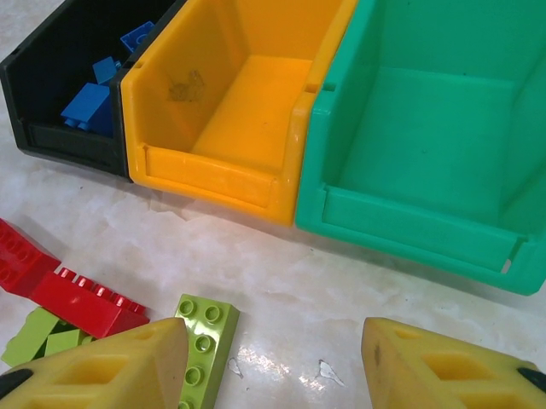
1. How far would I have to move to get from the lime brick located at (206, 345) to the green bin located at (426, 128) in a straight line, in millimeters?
205
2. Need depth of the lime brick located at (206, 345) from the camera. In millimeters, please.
179
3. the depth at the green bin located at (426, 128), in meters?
0.238
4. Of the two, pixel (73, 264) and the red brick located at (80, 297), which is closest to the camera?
red brick located at (80, 297)
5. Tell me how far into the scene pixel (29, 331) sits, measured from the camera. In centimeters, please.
18.9
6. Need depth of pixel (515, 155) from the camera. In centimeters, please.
20.1
